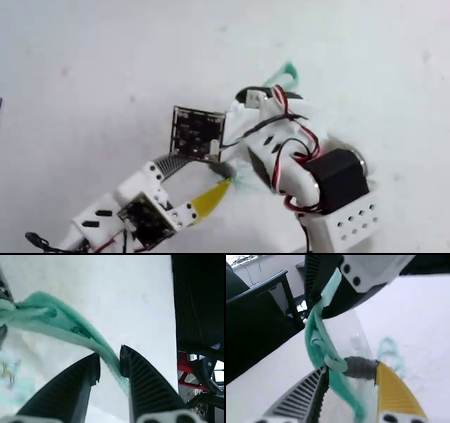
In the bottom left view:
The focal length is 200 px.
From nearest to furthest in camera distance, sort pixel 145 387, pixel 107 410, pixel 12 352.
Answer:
1. pixel 145 387
2. pixel 12 352
3. pixel 107 410

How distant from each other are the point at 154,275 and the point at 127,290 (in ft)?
0.228

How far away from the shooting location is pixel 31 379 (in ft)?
0.888

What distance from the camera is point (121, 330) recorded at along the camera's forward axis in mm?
344

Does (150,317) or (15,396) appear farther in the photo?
(150,317)

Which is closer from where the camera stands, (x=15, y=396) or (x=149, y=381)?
(x=149, y=381)

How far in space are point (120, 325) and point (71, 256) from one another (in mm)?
129

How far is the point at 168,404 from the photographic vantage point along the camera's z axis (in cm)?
8.3

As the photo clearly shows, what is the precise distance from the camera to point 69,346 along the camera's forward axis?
0.293m

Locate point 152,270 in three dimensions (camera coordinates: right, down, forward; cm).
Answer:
(7.4, -12.6, 36.8)

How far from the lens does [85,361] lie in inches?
4.84

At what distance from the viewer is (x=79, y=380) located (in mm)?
104

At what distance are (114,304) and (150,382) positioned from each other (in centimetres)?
24.6

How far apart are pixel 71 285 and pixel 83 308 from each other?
3.5cm

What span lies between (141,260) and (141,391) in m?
0.307

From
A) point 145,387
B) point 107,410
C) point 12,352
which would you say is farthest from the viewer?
point 107,410

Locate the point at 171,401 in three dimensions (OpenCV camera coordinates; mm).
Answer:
(25, 26, 84)

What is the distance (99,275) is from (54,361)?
144mm

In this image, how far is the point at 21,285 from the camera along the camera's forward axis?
9.85 inches

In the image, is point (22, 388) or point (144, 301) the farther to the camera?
point (144, 301)

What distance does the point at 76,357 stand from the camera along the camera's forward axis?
30.3cm

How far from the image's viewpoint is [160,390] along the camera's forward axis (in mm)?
92

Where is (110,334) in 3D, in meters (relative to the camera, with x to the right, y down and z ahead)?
(-0.003, -0.007, 0.332)
